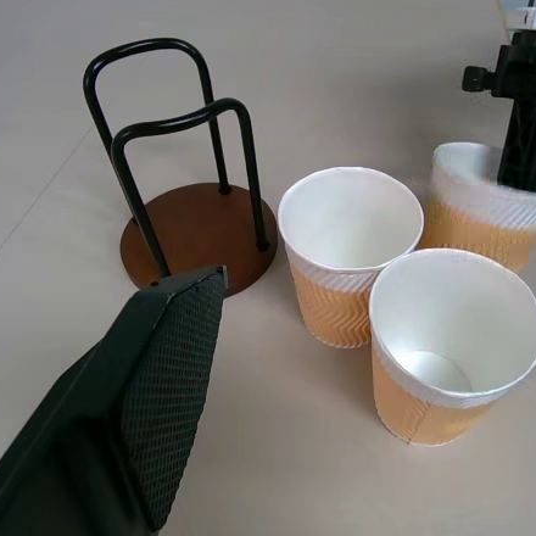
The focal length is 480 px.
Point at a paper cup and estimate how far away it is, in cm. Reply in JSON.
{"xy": [457, 322], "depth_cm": 23.9}
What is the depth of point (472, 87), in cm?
26.1
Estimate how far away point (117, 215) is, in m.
0.337
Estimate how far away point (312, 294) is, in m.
0.237
